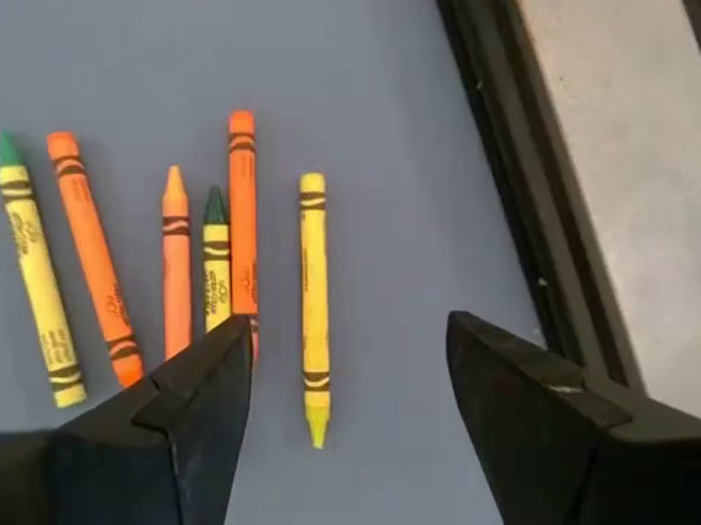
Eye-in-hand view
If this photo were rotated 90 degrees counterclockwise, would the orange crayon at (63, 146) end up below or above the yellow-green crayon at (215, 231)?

below

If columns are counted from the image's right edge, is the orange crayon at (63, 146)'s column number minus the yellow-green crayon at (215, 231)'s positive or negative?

positive

